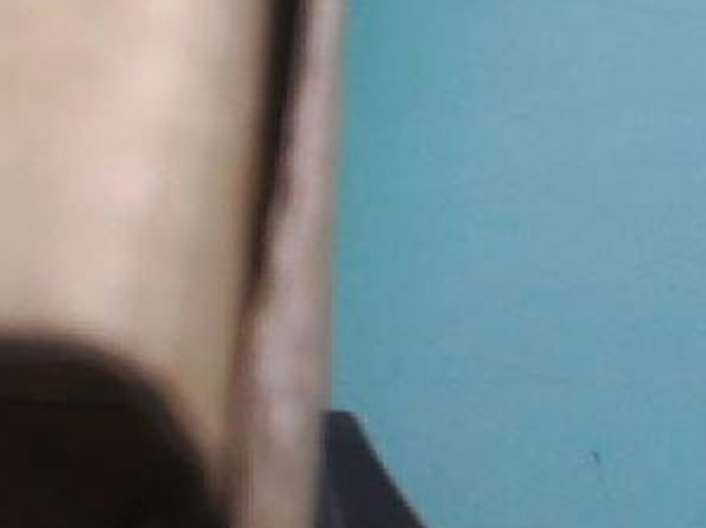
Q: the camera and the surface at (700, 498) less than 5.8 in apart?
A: no
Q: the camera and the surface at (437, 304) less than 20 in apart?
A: yes
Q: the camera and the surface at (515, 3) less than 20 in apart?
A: yes
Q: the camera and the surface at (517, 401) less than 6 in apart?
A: no
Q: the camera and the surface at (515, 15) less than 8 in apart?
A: no
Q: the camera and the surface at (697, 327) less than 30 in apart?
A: yes
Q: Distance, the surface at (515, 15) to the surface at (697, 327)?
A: They're about 5.0 in apart.
